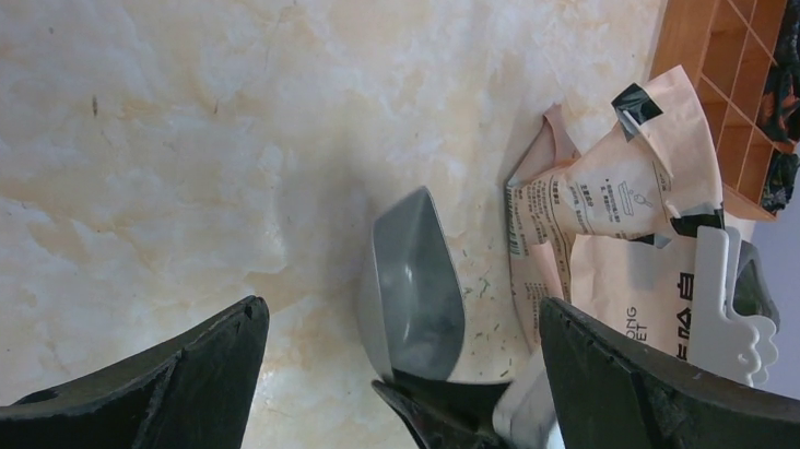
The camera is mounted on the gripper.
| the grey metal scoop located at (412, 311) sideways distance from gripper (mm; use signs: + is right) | 7 |
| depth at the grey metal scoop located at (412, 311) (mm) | 329 |
